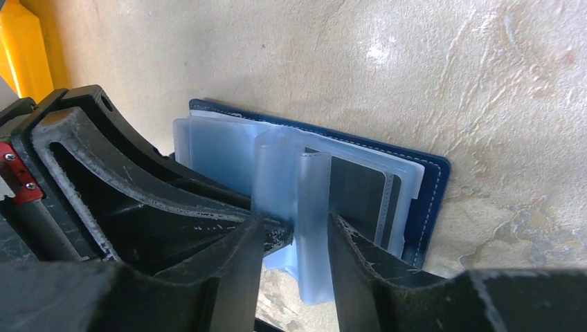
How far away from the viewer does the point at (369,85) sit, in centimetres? 13.1 cm
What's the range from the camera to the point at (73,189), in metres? 0.098 m
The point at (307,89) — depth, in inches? 5.9 in
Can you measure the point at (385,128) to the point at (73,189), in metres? 0.121 m
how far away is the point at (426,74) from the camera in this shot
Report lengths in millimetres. 117 mm
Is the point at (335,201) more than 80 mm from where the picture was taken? yes
